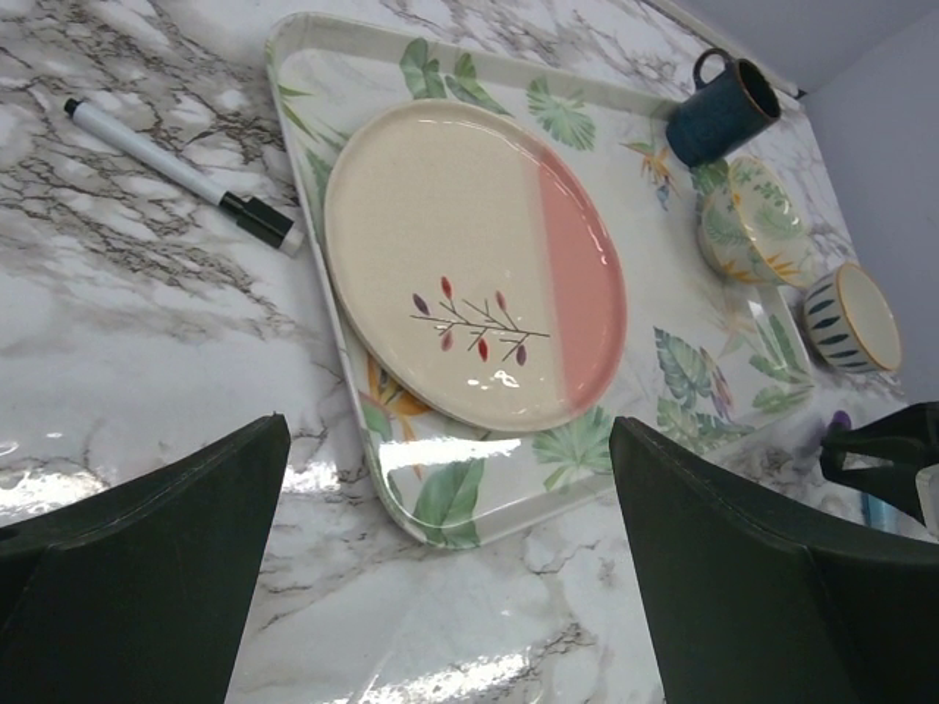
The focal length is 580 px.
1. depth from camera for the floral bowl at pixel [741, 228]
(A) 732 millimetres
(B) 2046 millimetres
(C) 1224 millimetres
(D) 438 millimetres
(D) 438 millimetres
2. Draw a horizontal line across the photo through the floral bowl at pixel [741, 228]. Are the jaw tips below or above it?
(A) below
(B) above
(A) below
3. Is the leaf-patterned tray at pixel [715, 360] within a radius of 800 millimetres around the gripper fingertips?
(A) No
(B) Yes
(B) Yes
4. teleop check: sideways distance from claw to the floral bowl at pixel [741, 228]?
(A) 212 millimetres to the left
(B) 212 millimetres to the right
(B) 212 millimetres to the right
